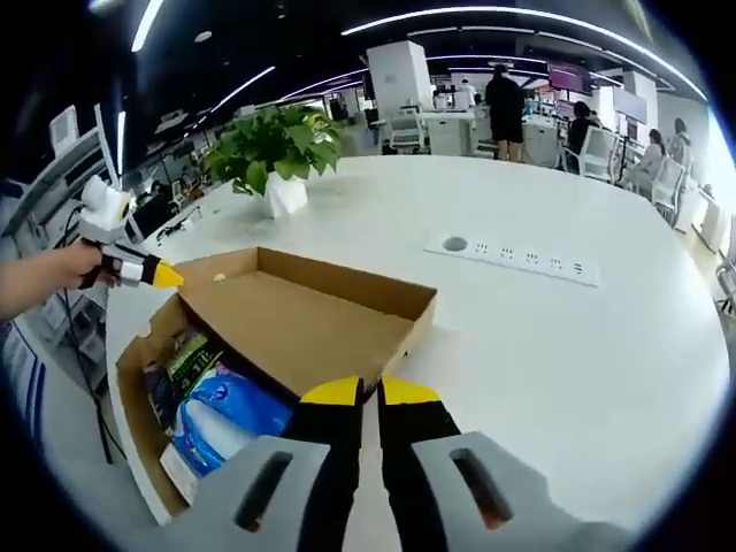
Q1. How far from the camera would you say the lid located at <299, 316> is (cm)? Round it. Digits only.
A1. 25

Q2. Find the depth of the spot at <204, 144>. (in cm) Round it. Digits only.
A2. 456

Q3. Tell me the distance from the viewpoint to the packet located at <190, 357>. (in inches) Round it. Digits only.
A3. 8

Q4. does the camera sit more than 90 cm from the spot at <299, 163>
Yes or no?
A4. No.

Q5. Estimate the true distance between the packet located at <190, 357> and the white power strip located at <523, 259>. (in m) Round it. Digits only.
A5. 0.46

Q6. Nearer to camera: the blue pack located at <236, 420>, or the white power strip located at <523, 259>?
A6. blue pack

